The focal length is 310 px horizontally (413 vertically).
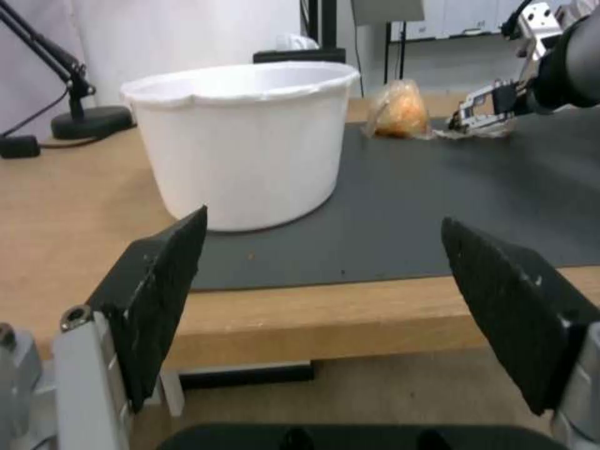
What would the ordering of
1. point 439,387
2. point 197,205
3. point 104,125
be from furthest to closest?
point 439,387 > point 104,125 > point 197,205

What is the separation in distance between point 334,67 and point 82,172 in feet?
1.228

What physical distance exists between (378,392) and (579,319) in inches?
44.76

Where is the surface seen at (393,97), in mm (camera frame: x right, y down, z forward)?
(139, -146, 452)

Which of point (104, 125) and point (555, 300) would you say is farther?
point (104, 125)

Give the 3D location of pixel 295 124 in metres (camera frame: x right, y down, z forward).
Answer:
(-0.004, -0.062, 0.242)

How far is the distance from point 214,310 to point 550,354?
0.617 feet

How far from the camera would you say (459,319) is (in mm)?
199

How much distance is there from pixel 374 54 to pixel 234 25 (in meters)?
2.318

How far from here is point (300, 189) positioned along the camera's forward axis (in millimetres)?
275

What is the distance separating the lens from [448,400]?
41.92 inches

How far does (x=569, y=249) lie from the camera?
0.233 meters

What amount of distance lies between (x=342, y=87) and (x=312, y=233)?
0.098 meters

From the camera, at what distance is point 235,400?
1104mm

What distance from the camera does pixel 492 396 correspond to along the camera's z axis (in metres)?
1.067

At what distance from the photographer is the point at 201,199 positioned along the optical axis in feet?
0.847

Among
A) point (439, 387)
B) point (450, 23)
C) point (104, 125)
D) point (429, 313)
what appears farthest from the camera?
point (450, 23)

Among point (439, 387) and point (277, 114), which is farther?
point (439, 387)

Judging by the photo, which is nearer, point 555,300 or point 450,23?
point 555,300

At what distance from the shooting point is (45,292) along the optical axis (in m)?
0.237

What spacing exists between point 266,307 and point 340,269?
61 millimetres

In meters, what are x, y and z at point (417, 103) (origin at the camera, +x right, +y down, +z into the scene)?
(0.173, -0.138, 0.448)

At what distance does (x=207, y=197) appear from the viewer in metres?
0.256
